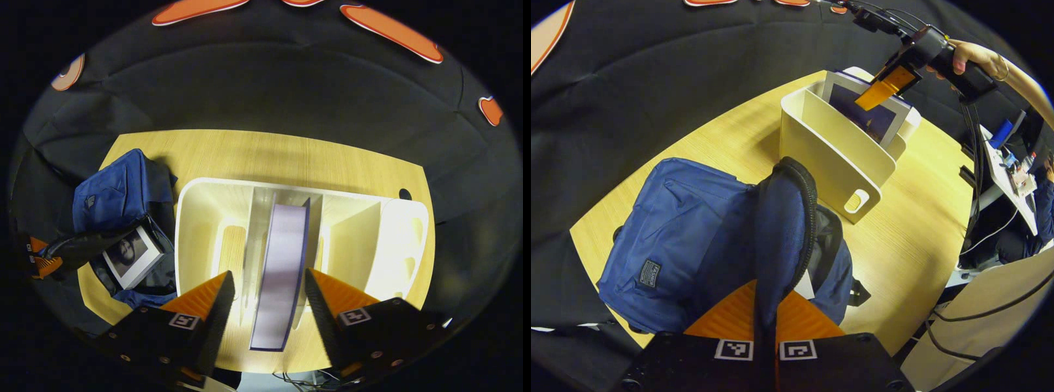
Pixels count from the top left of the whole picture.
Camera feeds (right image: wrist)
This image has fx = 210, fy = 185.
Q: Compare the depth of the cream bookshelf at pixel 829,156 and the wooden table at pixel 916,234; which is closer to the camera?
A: The cream bookshelf.
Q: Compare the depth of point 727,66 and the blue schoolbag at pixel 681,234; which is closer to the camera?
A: The blue schoolbag at pixel 681,234.
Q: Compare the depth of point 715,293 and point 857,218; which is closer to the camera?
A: Point 715,293.
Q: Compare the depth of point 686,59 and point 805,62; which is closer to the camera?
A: Point 686,59.
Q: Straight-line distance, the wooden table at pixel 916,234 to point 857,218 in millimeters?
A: ~177 millimeters.
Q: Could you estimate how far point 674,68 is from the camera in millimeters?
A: ~260 millimeters.
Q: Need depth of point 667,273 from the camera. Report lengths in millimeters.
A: ~237 millimeters.
